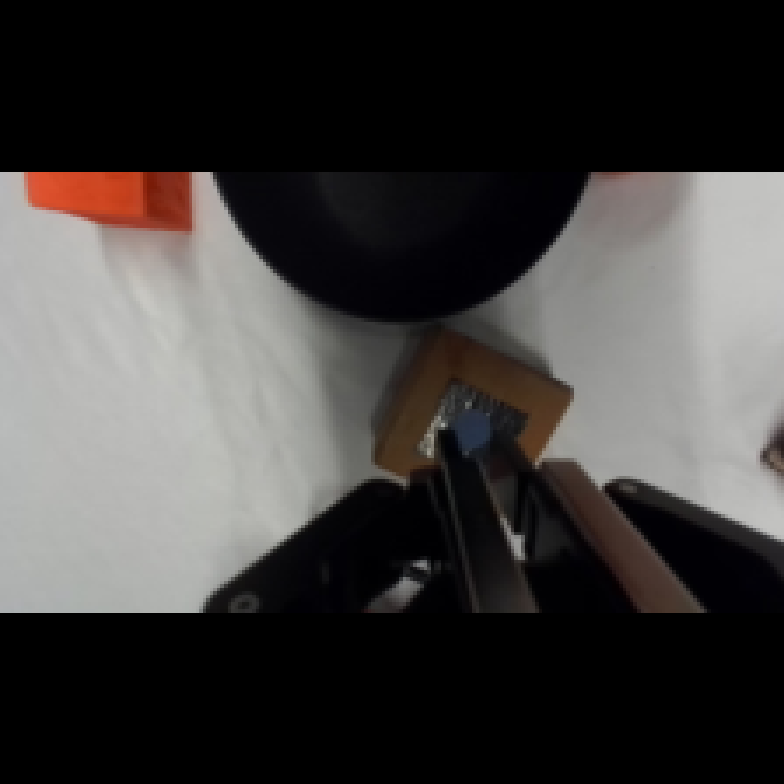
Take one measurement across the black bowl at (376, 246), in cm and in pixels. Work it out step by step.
Actual size ≈ 14.0 cm
Edges: (253, 246), (547, 246)
Apparent size = 547 − 253 = 294 px
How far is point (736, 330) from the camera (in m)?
0.271
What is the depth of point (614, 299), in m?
0.266
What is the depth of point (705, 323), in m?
0.270
